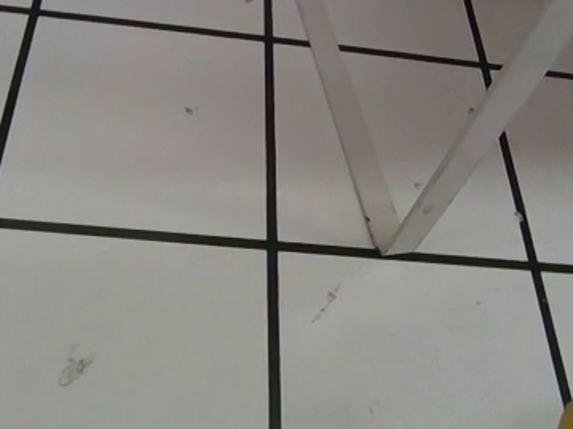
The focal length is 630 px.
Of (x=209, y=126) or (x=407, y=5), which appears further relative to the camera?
(x=407, y=5)

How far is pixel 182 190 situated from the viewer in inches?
8.92

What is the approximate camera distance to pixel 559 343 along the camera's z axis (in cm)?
23.0

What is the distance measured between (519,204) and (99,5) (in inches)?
7.56

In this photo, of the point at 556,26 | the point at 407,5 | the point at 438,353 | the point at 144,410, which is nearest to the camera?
the point at 556,26

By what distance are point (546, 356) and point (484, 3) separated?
0.178 m

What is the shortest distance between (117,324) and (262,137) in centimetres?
9.2

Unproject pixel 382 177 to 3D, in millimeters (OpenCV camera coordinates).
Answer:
(36, -14, 247)

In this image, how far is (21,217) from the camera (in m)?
0.208

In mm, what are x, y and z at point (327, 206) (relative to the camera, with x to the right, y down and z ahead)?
(15, -3, 237)

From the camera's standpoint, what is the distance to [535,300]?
0.776ft

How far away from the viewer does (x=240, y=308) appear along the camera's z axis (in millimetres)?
210

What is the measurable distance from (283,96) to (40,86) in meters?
0.096

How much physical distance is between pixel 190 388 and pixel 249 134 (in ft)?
0.330

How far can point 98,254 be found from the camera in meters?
0.208

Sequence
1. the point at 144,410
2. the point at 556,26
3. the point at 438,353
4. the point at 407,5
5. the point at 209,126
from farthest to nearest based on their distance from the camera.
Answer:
the point at 407,5 > the point at 209,126 > the point at 438,353 > the point at 144,410 > the point at 556,26

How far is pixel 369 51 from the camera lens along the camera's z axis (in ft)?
0.926

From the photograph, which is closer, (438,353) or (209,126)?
(438,353)

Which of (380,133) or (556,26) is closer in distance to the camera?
(556,26)

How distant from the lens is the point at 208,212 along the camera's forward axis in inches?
8.84

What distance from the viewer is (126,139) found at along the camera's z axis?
232mm

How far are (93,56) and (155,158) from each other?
0.180ft

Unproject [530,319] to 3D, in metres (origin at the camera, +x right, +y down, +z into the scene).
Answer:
(0.086, 0.037, 0.232)
